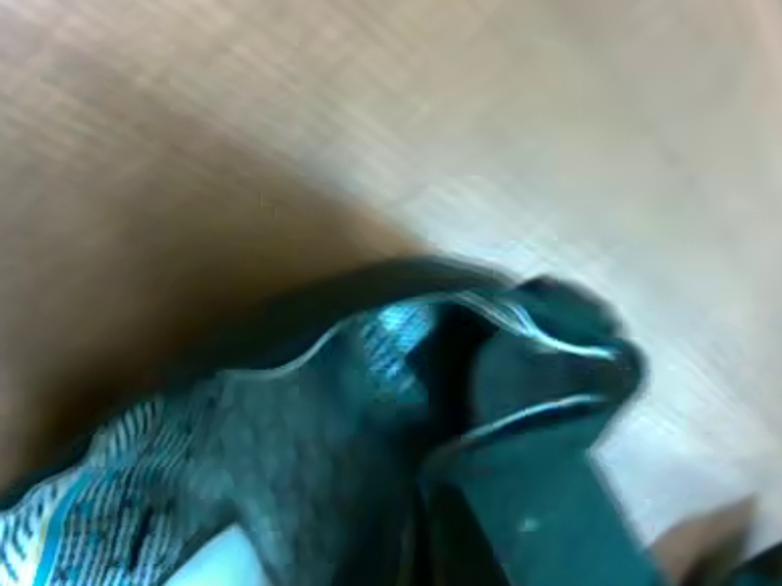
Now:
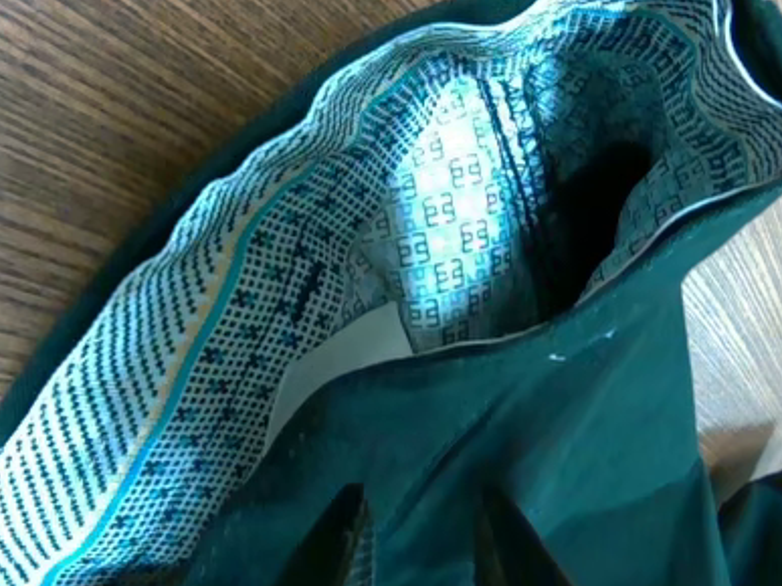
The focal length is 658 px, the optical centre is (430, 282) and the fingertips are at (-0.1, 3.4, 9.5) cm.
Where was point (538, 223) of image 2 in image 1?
[388, 402]
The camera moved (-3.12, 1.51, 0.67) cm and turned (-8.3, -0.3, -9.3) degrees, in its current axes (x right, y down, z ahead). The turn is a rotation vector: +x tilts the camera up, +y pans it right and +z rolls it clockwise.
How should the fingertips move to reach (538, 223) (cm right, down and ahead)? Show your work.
Same point in image 1: (388, 402)
Lens distortion: small
With the camera's turn undone = (388, 402) rotated by (8.3, 0.3, 9.3) degrees = (381, 298)
Shift in x = 381 - 538 = -157 px
Pixels from centre = 381 - 430 = -49 px
Depth = (focal length * move right - pixels from centre * move ahead) / shift = (658 * (-3.12) - (-49) * 0.67) / (-157) = (-2052.96 - (-32.83)) / (-157) = -2020.13 / (-157) = 12.9 cm
Right of the camera = (x - centre x) * depth / focal length = (538 - 430) * 12.9 / 658 = 2.1 cm
Down from the camera = (y - centre y) * depth / focal length = (223 - 282) * 12.9 / 658 = -1.2 cm
From the fingertips = (right, down, depth) - fingertips = (2.1, -1.2, 12.9) - (-0.1, 3.4, 9.5) = (2.2, -4.6, 3.4) cm
Between the fingers? no
